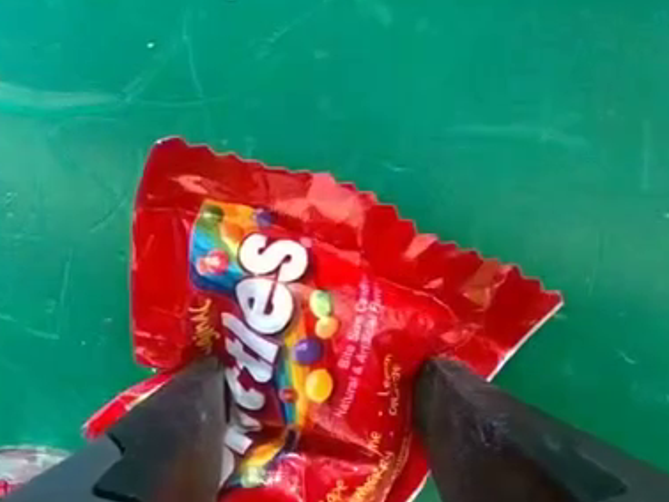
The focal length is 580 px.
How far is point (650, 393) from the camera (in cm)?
9.0
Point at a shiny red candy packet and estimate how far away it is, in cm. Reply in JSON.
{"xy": [294, 285], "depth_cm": 8.9}
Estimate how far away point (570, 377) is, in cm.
9.2
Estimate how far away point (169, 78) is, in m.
0.10
